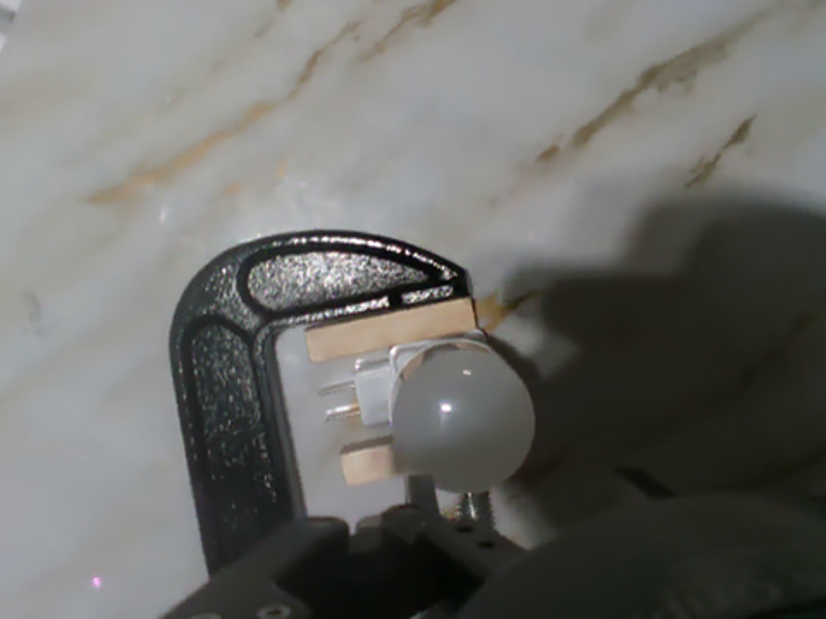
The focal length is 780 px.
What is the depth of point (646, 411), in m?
0.366
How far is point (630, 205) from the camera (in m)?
0.363
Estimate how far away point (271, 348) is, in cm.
35.8
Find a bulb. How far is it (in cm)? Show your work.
Position in the image: (465, 413)
Edges: (462, 348), (462, 490)
Size in pixels = 490 - 348 = 142 px
Actual size ≈ 4.7 cm
Depth = focal length × actual size / size in pixels = 780 × 4.7 / 142 = 25.8 cm
